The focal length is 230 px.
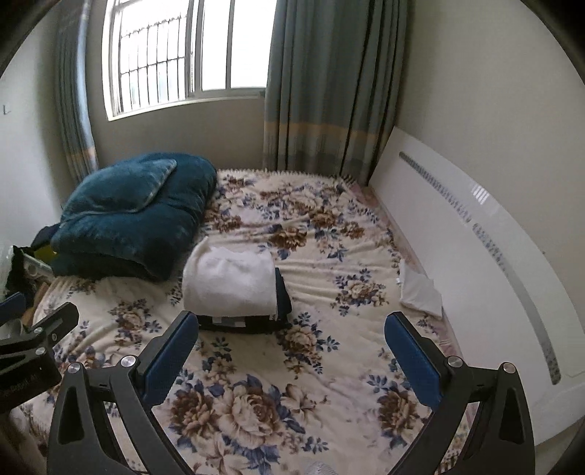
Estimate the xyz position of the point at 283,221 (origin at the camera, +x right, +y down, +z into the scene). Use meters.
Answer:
(-0.036, -0.126, 1.001)

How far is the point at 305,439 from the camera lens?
1.381 feet

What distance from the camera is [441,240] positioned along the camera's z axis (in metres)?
0.85

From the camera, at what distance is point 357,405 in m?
0.50

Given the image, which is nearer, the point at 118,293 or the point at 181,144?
the point at 118,293

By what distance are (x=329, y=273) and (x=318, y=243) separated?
6.02 inches

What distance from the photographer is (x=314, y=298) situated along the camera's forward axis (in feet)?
2.43

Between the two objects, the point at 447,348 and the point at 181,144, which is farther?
the point at 181,144

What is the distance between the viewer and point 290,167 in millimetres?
1527

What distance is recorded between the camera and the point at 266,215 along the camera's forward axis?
1022 mm

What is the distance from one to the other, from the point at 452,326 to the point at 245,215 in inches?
39.87

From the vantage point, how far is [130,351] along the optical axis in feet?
1.68

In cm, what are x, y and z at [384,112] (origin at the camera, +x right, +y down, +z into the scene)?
(63.6, -94.5, 126.1)

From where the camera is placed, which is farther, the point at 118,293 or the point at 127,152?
the point at 127,152

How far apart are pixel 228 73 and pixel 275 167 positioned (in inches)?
31.25

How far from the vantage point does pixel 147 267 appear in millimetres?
634

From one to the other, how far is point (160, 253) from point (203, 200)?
384 millimetres

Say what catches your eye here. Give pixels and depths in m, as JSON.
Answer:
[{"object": "small white cloth", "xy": [419, 292], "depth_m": 0.786}, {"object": "white headboard panel", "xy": [475, 263], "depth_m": 0.651}]
